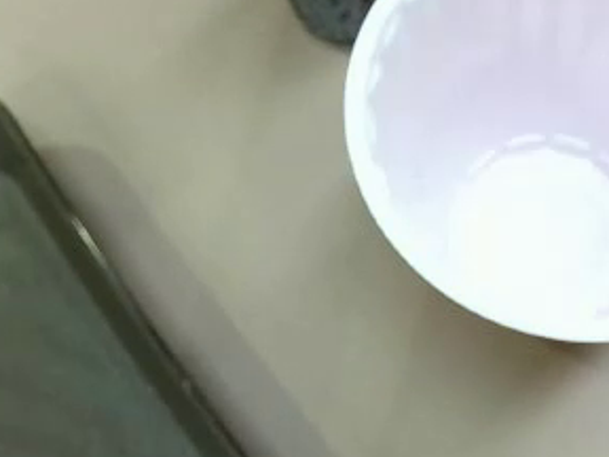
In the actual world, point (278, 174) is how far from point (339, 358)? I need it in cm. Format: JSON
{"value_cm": 6.7}
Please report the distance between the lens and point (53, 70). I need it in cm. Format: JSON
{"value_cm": 29.6}
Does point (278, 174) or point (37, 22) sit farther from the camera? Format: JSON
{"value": "point (37, 22)"}
